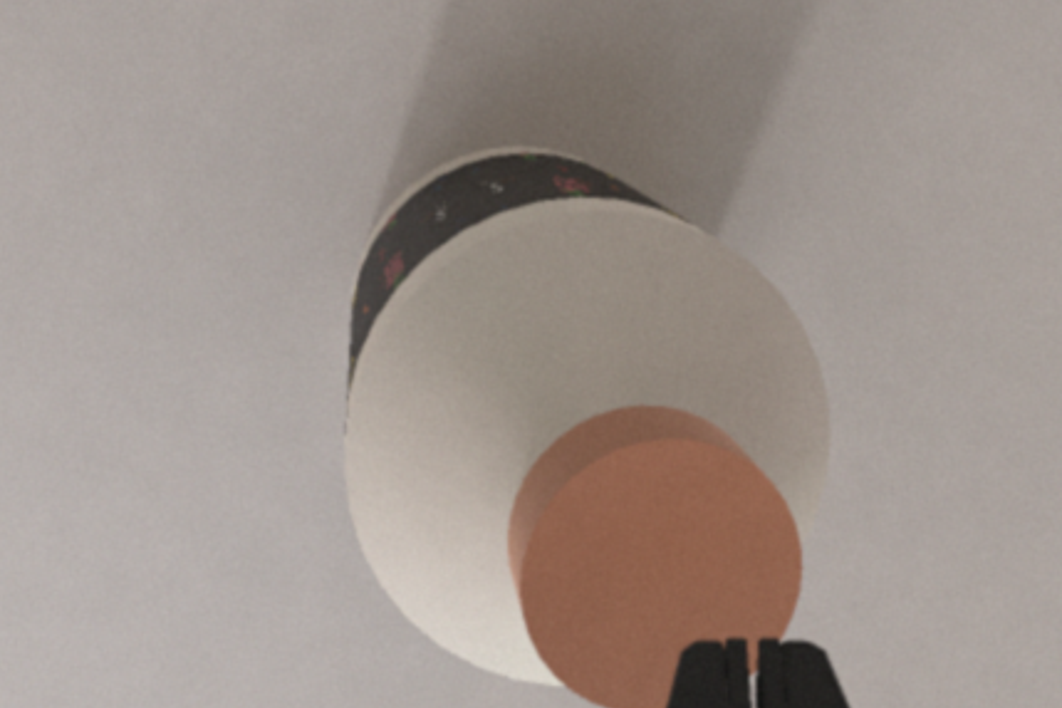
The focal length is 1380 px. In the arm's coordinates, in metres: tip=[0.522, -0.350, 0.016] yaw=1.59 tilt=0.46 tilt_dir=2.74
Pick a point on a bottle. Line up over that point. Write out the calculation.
Bottle: at (578, 427)
Spot straight below the gripper: (702, 584)
Error right in the picture ≈ -0.012 m
Error up in the picture ≈ 0.013 m
Picture right, in the arm's axes = (cos(yaw), sin(yaw)) = (cos(1.59), sin(1.59)) = (-0.019, 1.000)
Picture up, in the arm's axes = (-sin(yaw), cos(yaw)) = (-1.000, -0.019)
Move = error right × picture right + error up × picture up = -0.012 × (-0.019, 1.000) + 0.013 × (-1.000, -0.019) = (-0.013, -0.012) m
Goal = tip + move = (0.522, -0.350) + (-0.013, -0.012) = (0.509, -0.362) m
Distance to move = √((-0.013)² + (-0.012)²) = 0.018 m
Lined up already (within 0.02 m)? 0.018 < 0.02, so yes
